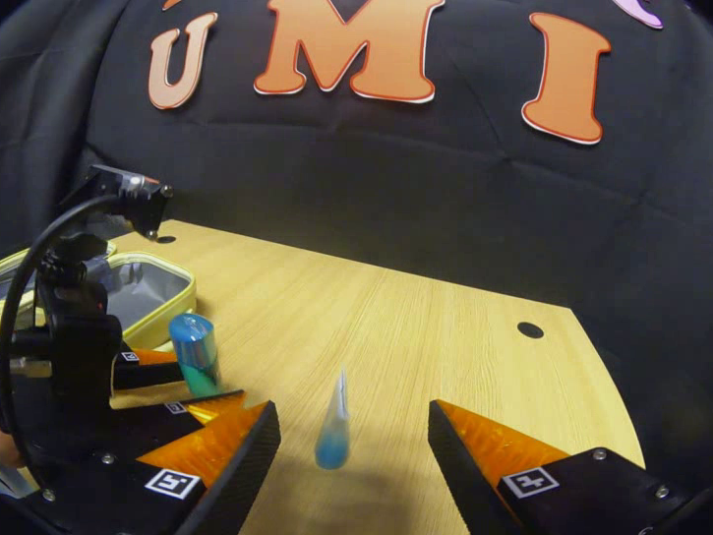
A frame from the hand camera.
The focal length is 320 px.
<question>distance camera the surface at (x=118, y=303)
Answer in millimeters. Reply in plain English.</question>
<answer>The estimated depth of the surface at (x=118, y=303) from the camera is 398 mm.</answer>
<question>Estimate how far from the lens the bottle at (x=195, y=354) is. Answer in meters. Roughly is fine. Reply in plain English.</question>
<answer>Measured from the camera, the bottle at (x=195, y=354) is 0.21 m away.</answer>
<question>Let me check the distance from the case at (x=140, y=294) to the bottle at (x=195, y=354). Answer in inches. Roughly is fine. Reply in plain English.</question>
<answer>The Euclidean distance from the case at (x=140, y=294) to the bottle at (x=195, y=354) measures 13 in.</answer>
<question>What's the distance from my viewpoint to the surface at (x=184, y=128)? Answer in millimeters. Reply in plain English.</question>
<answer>Measured from the camera, the surface at (x=184, y=128) is 608 mm away.</answer>
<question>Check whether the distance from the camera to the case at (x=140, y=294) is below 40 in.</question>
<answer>yep</answer>
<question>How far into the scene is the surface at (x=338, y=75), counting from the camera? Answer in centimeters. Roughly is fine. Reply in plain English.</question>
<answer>Relative to the camera, the surface at (x=338, y=75) sits at a depth of 46 cm.</answer>
